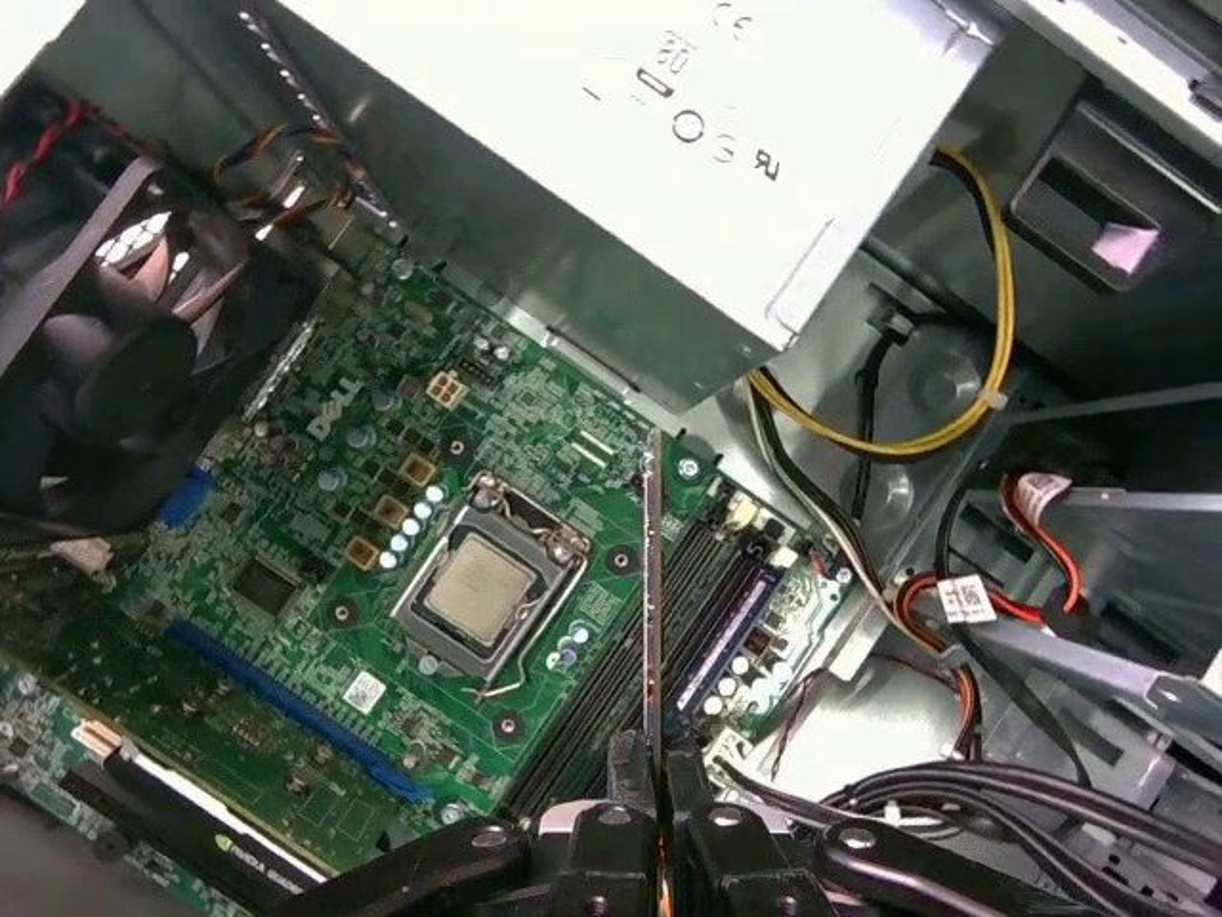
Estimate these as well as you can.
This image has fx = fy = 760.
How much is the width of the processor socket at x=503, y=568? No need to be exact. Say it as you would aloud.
Five centimetres
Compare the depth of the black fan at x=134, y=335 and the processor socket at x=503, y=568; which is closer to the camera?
The black fan
